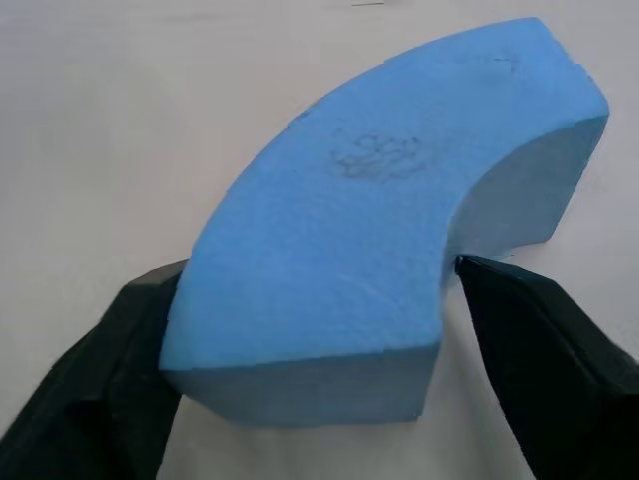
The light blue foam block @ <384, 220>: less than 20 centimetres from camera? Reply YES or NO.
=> YES
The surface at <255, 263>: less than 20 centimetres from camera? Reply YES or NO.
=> YES
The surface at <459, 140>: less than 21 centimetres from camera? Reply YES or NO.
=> YES
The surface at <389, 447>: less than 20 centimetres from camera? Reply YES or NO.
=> YES
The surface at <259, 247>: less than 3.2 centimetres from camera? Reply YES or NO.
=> NO
